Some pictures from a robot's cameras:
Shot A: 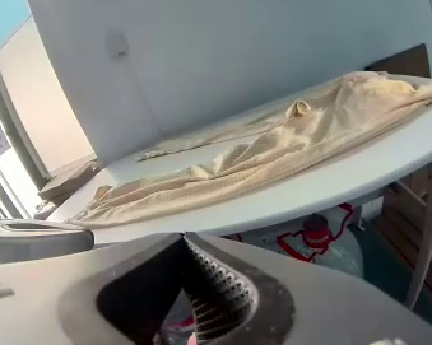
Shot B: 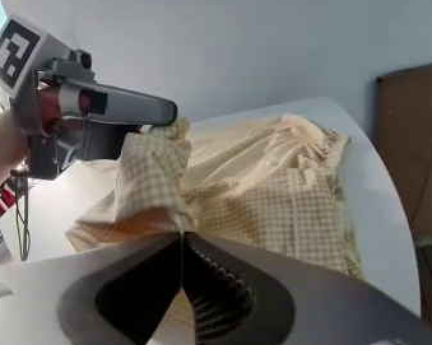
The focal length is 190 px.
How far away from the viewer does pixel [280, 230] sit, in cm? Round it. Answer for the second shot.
19 centimetres
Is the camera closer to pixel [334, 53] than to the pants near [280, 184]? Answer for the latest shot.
No
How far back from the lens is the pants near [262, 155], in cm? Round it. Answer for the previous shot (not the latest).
36 centimetres
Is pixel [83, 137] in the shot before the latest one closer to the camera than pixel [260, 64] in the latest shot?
No
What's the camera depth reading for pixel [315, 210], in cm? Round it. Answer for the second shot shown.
19 centimetres
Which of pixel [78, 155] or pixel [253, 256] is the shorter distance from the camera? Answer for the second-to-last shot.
Pixel [253, 256]
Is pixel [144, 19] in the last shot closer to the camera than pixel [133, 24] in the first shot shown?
Yes
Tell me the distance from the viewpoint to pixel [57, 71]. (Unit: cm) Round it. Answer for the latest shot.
12 centimetres
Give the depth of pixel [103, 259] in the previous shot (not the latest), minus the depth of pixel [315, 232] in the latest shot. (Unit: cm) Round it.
-11 centimetres
